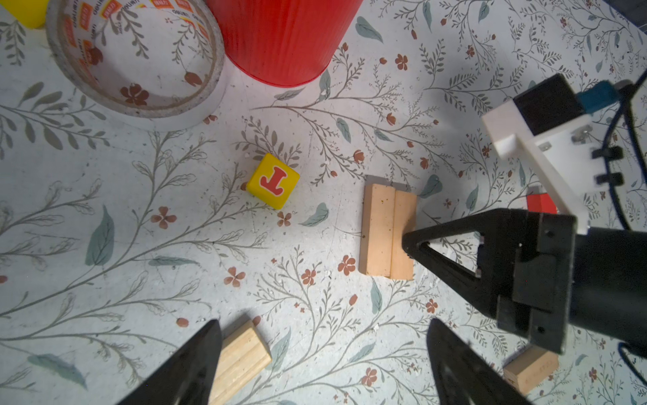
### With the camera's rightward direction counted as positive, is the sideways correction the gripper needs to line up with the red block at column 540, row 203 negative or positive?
positive

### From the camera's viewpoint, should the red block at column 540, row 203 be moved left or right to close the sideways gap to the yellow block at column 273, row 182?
left

